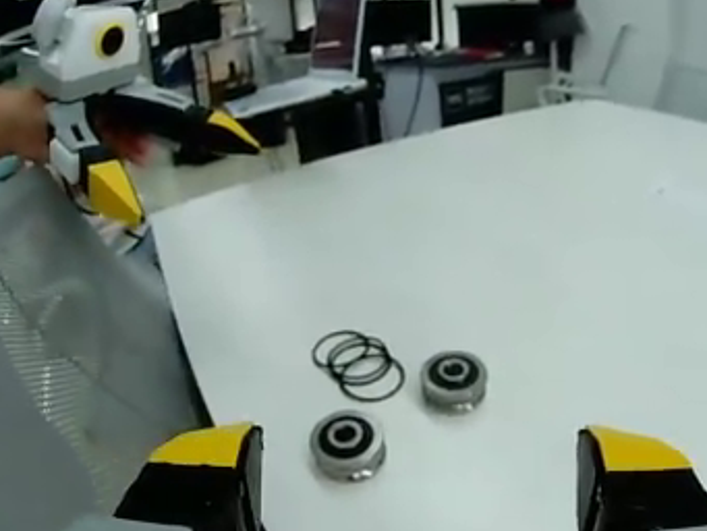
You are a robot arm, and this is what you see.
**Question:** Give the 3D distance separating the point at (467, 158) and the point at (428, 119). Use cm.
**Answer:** Somewhere around 139.9 cm.

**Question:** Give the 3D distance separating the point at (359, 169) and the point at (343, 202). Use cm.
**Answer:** Somewhere around 12.6 cm.

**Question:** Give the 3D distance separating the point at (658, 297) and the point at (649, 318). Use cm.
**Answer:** Somewhere around 3.2 cm.

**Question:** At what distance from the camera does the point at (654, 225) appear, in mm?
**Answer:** Somewhere near 409 mm.

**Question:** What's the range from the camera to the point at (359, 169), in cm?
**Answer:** Close to 66.2 cm.

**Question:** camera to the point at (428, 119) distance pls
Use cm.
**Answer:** Somewhere near 194.8 cm.

